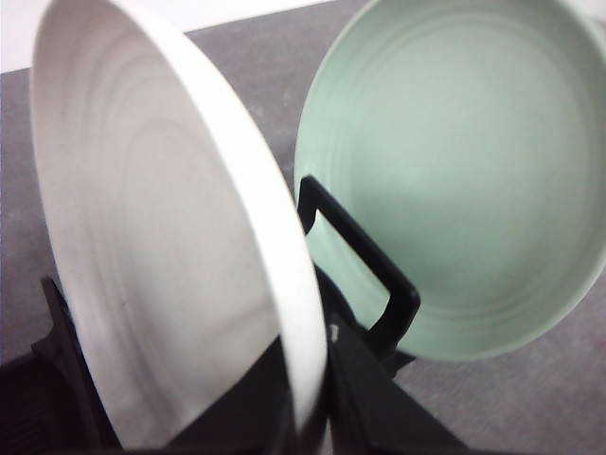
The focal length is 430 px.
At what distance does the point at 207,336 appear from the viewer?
0.513 feet

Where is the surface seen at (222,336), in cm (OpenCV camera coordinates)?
(-3.2, 3.8, 14.8)

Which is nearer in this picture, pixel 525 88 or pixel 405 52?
pixel 525 88

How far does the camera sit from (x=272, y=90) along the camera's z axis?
48.7cm

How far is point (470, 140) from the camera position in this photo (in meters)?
0.242

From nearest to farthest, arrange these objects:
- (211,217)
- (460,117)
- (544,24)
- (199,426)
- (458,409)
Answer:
(199,426) → (211,217) → (544,24) → (460,117) → (458,409)

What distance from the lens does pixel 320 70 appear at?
0.290m

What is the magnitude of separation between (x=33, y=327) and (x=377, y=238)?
0.232 metres

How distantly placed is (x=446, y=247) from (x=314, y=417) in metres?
0.181

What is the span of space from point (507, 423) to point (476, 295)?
0.290 feet

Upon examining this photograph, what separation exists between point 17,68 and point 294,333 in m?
0.553

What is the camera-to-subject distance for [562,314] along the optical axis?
195 mm

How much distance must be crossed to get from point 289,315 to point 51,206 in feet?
0.661

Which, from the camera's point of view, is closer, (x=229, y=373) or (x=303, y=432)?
(x=303, y=432)

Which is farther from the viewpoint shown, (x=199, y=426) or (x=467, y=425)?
(x=467, y=425)

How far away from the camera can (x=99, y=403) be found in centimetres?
21.8

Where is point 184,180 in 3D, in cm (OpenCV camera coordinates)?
(-4.3, -1.5, 14.1)

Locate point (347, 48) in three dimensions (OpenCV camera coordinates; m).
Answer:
(0.021, -0.114, 0.276)

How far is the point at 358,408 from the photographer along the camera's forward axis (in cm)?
7.8

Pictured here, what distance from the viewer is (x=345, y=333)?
11.5cm

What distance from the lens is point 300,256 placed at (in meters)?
0.080

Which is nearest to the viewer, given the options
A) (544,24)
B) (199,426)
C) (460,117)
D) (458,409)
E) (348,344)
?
(199,426)

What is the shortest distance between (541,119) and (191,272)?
18.0 cm
